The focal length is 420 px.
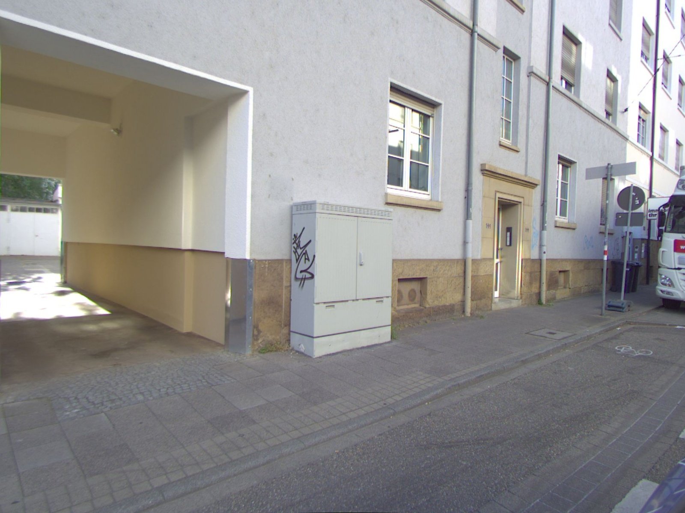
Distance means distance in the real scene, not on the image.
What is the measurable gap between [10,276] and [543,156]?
16.6 m

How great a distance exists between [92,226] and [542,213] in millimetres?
10995

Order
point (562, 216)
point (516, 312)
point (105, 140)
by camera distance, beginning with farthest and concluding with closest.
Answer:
point (562, 216) > point (105, 140) > point (516, 312)

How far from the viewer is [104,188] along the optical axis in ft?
31.0

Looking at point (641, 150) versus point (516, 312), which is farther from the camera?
point (641, 150)

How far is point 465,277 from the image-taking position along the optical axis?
8.24 m

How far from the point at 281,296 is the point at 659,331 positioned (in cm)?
700

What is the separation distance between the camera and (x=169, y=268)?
6.84 m

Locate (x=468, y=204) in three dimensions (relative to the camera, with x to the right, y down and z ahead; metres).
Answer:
(2.49, -0.98, 8.30)

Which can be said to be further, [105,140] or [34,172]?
[34,172]

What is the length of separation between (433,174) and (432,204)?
68 cm

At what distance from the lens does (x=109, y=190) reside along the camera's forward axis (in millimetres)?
9138

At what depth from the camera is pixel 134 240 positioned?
311 inches

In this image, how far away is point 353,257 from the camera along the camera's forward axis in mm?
5524

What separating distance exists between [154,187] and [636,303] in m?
11.0

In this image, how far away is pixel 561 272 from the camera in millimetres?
11862

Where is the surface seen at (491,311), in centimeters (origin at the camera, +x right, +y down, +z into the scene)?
(309, 108, 871)

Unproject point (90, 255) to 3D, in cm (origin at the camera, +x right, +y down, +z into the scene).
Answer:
(-625, -2, 1071)

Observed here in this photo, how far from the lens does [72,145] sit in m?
11.9

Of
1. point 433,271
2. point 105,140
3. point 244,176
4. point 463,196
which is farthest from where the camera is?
point 105,140

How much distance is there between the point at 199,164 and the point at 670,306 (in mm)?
12226

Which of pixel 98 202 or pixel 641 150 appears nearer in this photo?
pixel 98 202

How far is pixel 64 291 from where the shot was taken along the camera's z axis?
10509 millimetres
